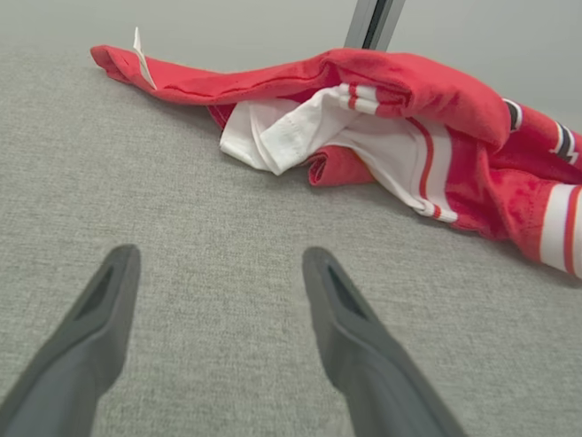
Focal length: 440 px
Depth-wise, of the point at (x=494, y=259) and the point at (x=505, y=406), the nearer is the point at (x=505, y=406).
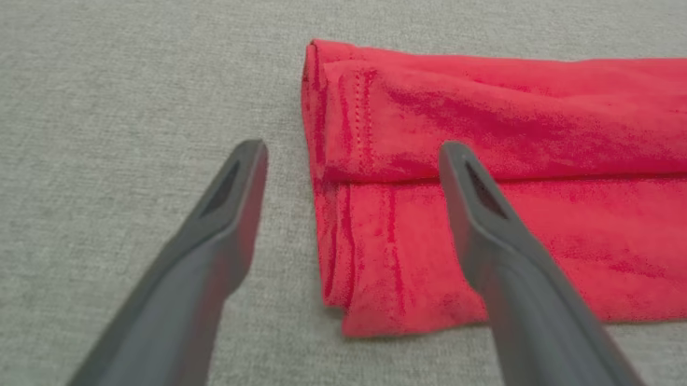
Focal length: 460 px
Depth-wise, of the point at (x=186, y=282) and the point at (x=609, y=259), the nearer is the point at (x=186, y=282).
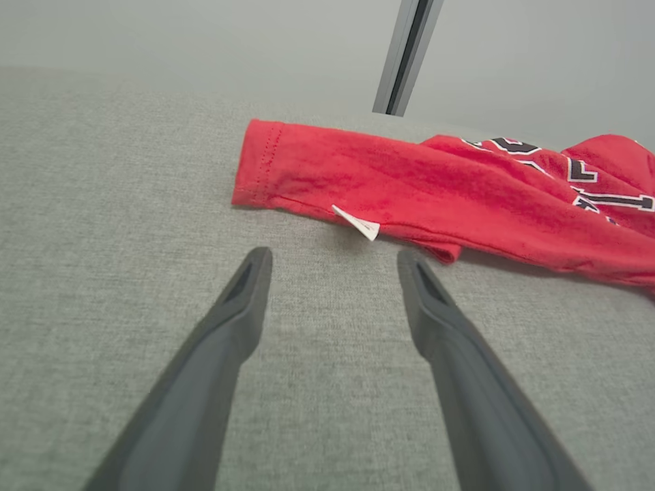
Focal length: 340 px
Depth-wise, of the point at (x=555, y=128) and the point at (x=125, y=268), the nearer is the point at (x=125, y=268).
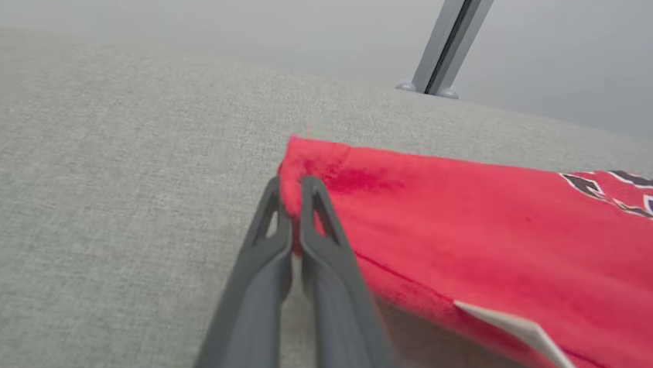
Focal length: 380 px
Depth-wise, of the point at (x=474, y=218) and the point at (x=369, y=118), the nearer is the point at (x=474, y=218).
